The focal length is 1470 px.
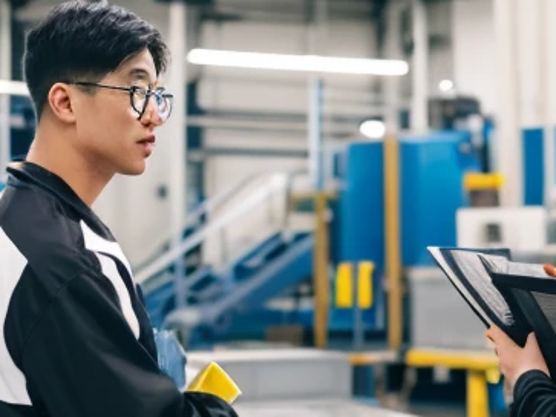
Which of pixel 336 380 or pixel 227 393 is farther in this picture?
pixel 336 380

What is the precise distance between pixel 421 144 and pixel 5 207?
9.94m

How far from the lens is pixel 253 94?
1858cm

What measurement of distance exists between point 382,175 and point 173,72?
347 cm

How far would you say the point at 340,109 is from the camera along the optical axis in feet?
65.0

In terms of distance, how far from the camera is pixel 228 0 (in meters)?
14.9

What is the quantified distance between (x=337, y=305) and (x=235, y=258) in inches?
174

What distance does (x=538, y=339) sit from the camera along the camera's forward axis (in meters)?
2.26

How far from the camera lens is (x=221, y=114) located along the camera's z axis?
1819 cm

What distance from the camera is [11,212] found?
84.5 inches

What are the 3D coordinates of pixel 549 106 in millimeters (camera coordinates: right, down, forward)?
(1559, -586, 8441)

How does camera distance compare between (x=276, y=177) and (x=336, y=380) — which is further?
(x=276, y=177)

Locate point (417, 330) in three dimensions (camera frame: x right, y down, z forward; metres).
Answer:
(0.80, 0.69, 8.39)

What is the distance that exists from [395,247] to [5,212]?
7.86 metres

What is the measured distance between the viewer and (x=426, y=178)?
38.9 ft

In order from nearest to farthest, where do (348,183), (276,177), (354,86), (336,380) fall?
(336,380) < (348,183) < (276,177) < (354,86)

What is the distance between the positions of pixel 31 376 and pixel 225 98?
1626 cm

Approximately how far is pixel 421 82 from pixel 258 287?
4.00 meters

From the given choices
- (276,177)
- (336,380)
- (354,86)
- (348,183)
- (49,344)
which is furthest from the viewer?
(354,86)

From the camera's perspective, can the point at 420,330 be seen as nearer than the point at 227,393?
No

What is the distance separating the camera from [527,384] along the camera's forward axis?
2.18m

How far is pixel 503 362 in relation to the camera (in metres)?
2.26

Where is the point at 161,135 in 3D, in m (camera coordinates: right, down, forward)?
(-1.16, -0.73, 14.71)
